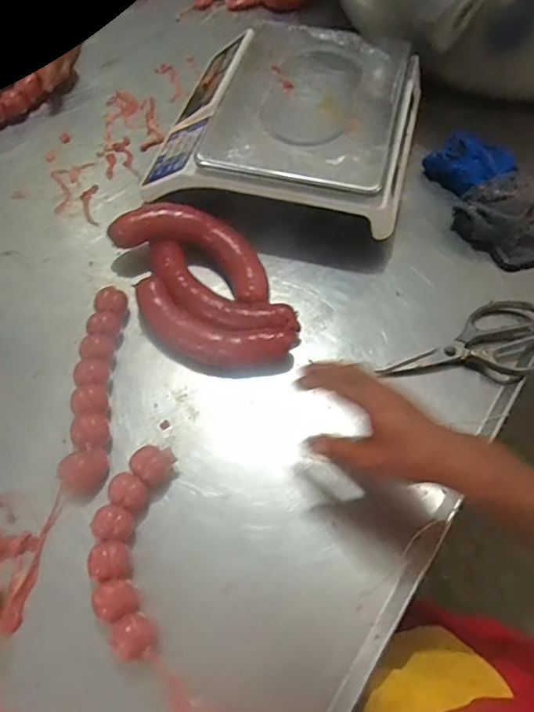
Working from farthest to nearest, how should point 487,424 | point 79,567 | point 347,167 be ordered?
point 347,167
point 487,424
point 79,567

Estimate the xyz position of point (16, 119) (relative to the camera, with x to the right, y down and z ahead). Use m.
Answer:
(-0.384, -0.363, 0.792)

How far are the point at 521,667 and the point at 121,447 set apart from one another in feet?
1.38

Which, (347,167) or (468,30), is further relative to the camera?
(468,30)

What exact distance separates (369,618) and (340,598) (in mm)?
29

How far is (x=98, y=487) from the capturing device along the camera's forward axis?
51.0 cm

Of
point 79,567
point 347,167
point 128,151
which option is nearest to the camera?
point 79,567

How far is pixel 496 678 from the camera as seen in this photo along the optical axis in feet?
1.40

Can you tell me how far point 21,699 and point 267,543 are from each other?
0.24 meters

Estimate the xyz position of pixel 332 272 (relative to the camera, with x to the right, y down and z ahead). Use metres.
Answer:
(0.082, -0.105, 0.650)

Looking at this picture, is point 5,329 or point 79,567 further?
point 5,329

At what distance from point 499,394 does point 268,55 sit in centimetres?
54.9

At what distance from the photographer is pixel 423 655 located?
0.48 metres

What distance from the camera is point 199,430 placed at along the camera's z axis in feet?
1.81

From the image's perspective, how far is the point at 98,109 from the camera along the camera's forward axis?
78.3 cm

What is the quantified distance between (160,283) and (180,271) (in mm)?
28

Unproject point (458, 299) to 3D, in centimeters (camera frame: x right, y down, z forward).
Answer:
(23.8, -7.1, 64.3)

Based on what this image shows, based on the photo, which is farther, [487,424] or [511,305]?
[511,305]

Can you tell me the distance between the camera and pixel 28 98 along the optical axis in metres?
0.79

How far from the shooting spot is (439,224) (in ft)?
2.25

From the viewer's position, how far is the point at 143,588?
0.46 metres

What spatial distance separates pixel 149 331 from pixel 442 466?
359 millimetres

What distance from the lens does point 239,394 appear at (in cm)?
57.2
